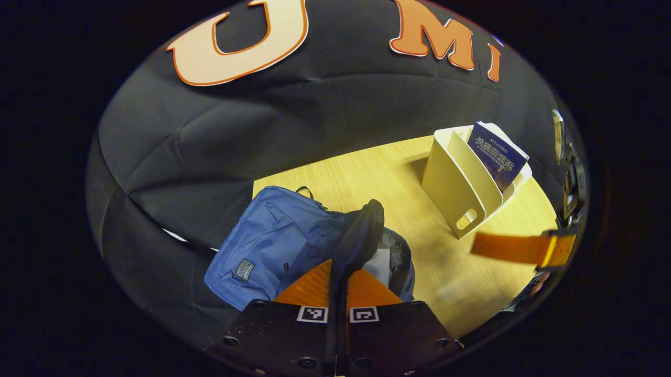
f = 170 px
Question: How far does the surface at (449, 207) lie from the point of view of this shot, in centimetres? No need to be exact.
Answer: Approximately 36 centimetres.

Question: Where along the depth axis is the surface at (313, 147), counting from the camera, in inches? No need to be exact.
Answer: The surface at (313, 147) sits about 20 inches away.

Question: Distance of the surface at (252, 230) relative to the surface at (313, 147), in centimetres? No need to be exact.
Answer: Just about 34 centimetres.

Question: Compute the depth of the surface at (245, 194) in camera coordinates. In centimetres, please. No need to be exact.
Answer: Roughly 60 centimetres from the viewpoint.

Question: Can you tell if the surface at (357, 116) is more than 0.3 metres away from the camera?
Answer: Yes.

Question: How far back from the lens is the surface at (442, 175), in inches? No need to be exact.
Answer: About 14 inches from the camera.

